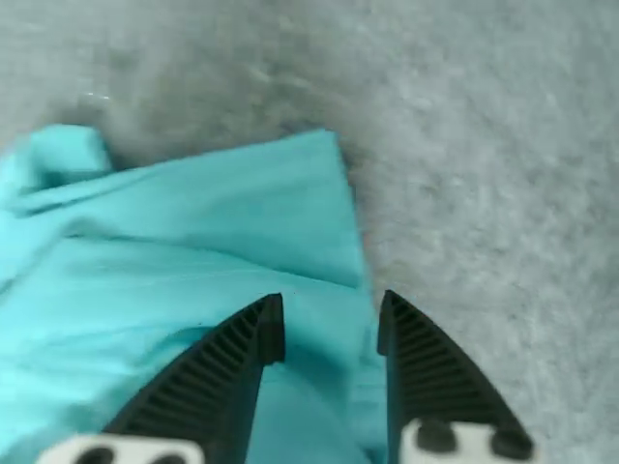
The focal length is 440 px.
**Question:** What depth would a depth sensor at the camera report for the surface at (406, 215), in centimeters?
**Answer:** 16 cm

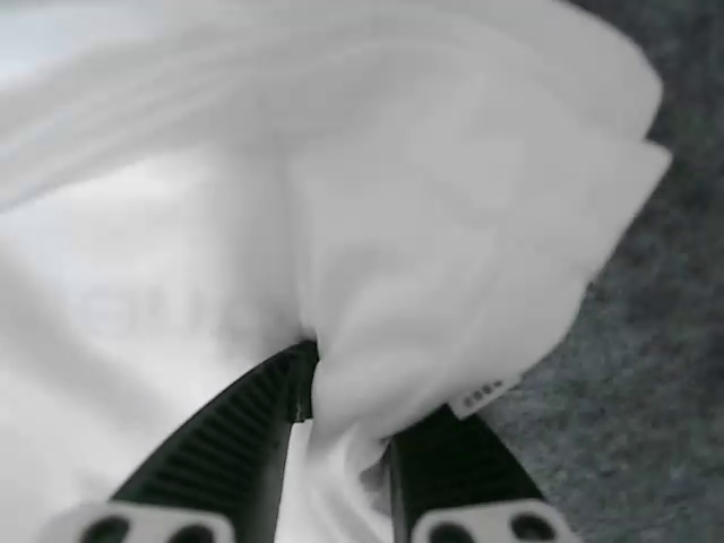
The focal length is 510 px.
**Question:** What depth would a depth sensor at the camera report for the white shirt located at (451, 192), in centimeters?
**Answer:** 13 cm

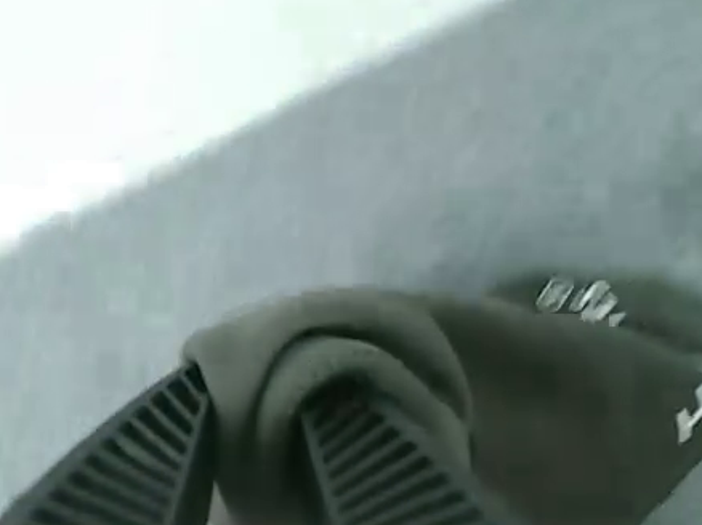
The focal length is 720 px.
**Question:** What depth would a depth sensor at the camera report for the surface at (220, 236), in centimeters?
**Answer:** 47 cm

